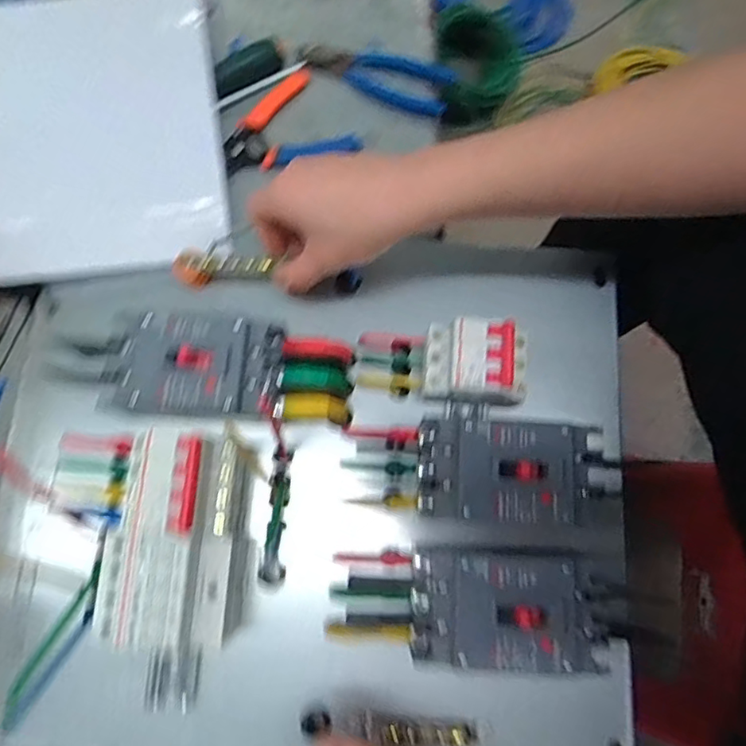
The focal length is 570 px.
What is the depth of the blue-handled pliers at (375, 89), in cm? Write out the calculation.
Opposite edges: (301, 49), (450, 86)
Physical size parallel to the image plane ≈ 15.3 cm
Size in the image = √((450 - 301)² + (86 - 49)²) = 154 px
Depth = focal length · physical size / size in the image = 570 · 15.3 / 154 = 56.6 cm
